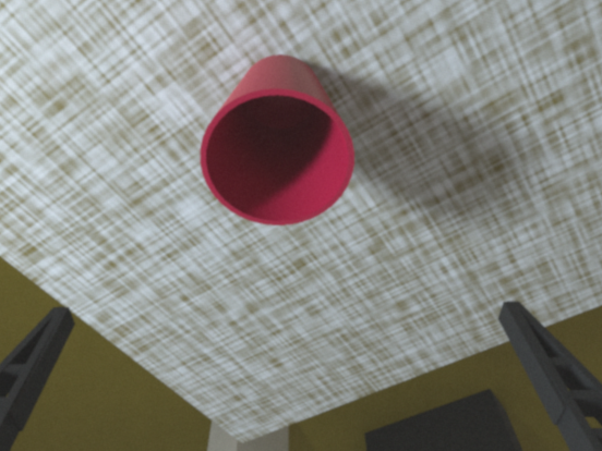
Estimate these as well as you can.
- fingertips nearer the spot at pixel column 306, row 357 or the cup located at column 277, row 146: cup located at column 277, row 146
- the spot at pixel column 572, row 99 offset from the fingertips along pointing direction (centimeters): 21.6
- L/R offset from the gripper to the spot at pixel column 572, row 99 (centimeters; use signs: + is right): +19.4
